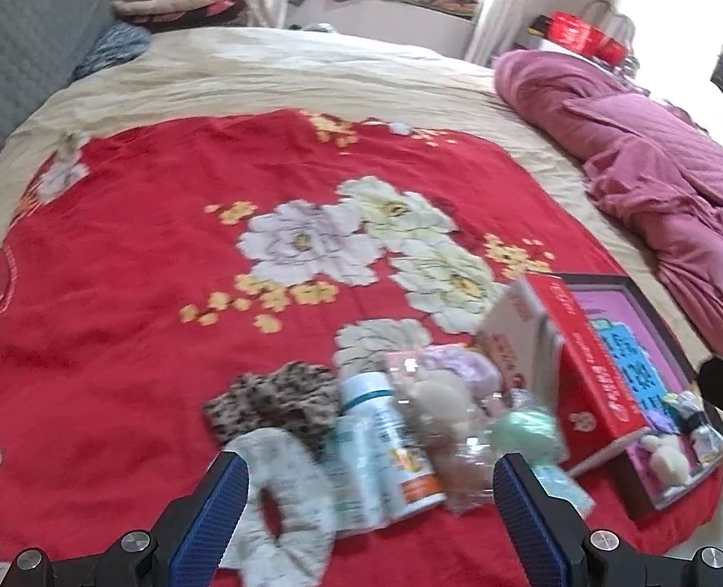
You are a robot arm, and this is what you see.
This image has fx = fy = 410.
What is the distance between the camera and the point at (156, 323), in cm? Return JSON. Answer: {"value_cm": 33.3}
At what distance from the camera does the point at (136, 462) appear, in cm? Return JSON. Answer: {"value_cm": 24.2}
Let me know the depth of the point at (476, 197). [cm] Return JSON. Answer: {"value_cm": 62.9}
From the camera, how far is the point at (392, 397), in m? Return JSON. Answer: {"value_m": 0.290}
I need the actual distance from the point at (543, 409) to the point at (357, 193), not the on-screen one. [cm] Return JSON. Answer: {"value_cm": 37.9}
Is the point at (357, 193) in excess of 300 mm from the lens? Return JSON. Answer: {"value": true}
